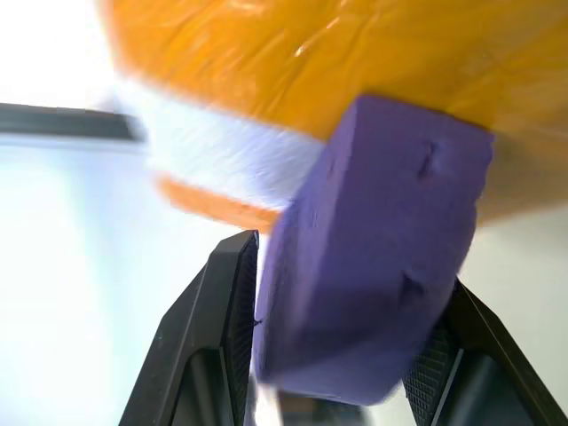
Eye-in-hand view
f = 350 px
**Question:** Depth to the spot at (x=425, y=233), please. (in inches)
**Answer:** 2.5 in

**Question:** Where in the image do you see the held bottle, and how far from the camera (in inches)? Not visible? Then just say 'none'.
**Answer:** none

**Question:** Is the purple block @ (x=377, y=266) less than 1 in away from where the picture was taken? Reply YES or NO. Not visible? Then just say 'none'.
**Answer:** NO

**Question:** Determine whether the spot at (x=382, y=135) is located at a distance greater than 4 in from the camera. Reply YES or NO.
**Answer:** NO

